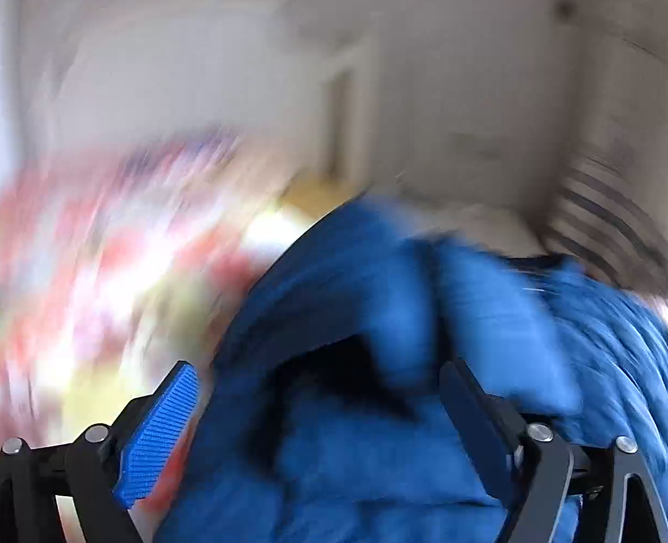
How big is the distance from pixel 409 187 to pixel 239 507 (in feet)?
3.518

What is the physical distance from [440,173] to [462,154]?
0.101 m

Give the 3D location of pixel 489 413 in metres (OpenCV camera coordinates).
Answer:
(0.041, 0.037, 0.076)

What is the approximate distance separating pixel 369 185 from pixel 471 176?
0.350 meters

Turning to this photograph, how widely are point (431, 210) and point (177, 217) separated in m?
0.775

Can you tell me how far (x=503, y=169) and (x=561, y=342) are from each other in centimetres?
89.8

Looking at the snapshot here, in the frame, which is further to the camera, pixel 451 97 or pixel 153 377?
pixel 451 97

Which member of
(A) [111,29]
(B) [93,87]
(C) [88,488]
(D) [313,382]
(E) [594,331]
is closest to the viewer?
(C) [88,488]

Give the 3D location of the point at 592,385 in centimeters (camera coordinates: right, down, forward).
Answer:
(24.3, 10.5, 23.1)

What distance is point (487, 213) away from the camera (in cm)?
99.8

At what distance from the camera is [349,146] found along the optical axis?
1033mm

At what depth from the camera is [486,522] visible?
14.4 centimetres

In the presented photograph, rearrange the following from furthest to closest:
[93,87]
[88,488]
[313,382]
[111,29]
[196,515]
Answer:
[93,87] → [111,29] → [313,382] → [196,515] → [88,488]

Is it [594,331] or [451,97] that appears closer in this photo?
[594,331]

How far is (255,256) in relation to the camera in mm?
394

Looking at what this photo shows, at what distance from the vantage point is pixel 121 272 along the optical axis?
28.2 cm

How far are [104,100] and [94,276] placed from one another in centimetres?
128.1

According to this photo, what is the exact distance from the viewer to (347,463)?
171 mm

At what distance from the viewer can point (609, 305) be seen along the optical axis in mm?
326

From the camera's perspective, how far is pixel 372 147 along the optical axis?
1040mm

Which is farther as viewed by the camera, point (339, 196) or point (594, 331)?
point (339, 196)

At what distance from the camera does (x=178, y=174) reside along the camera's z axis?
775mm

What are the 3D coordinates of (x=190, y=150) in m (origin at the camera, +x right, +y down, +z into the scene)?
(-0.410, -0.352, 0.860)
